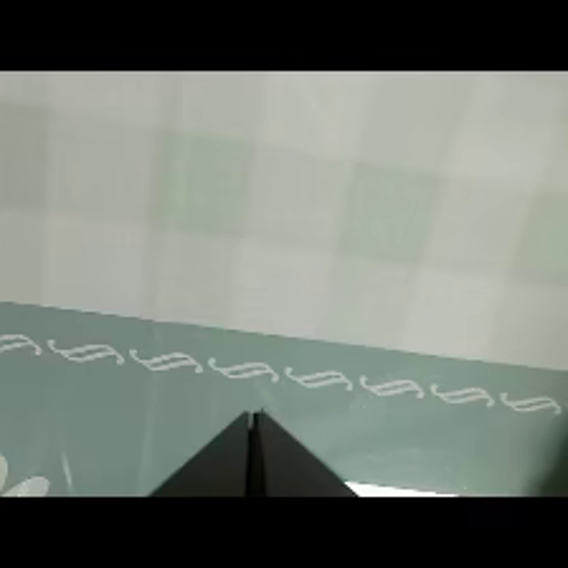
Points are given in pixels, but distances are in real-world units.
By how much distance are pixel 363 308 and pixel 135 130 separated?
0.128 metres

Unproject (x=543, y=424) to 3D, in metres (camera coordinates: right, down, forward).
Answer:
(0.157, 0.058, 0.308)

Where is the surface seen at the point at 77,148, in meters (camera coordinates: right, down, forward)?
(-0.068, -0.067, 0.232)

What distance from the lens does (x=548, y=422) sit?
0.307 m

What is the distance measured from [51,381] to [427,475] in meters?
0.201

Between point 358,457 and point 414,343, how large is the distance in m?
0.069

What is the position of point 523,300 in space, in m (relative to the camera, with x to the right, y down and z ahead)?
(0.131, -0.007, 0.276)

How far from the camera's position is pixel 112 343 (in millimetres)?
267

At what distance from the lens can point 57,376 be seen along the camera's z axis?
0.890 ft

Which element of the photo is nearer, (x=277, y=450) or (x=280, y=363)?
(x=277, y=450)

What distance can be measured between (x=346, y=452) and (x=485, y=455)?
0.253 feet

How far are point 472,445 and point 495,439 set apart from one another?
0.041ft

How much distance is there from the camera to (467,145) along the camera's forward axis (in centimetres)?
24.7

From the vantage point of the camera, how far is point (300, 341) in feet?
0.904

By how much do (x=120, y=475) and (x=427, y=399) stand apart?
0.527 ft

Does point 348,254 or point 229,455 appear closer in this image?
point 229,455

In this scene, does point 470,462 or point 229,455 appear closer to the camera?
point 229,455

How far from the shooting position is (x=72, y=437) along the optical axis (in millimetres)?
285

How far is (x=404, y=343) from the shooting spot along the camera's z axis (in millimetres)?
281

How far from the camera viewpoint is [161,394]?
27.9 centimetres

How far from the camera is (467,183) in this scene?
0.253 m
